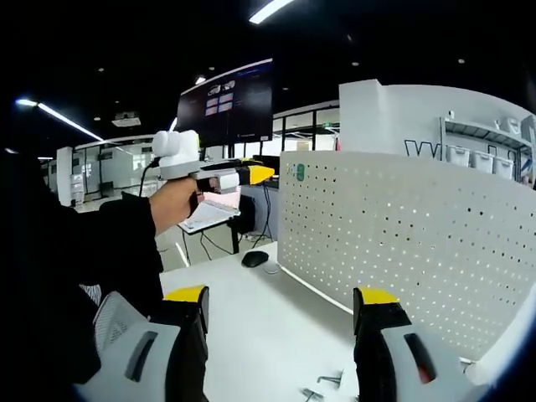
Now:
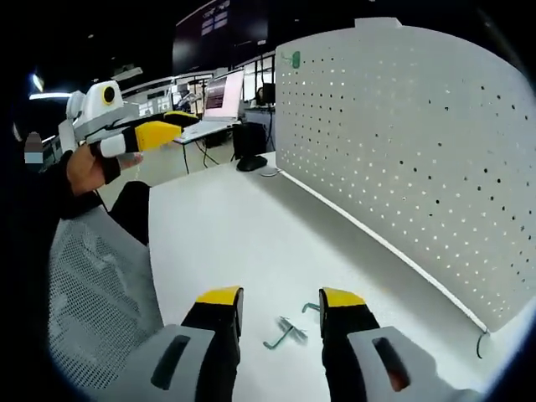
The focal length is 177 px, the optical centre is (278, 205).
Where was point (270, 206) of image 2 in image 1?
[279, 304]
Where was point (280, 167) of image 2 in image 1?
[281, 263]
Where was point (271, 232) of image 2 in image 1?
[284, 328]
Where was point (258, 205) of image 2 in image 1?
[268, 304]
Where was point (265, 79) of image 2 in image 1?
[253, 148]
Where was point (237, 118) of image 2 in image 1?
[238, 209]
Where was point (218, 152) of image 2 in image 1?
hidden
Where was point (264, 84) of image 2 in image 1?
[253, 156]
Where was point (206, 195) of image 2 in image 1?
[219, 292]
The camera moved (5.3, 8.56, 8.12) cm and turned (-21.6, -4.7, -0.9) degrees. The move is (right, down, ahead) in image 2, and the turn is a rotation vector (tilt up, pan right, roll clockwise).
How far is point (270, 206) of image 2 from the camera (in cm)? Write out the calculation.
In image 1: (279, 304)
Lens distortion: too large to triangulate
Estimated depth ~ 38.1 cm
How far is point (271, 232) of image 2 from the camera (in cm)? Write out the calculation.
In image 1: (284, 328)
Lens distortion: too large to triangulate
Estimated depth ~ 31.6 cm
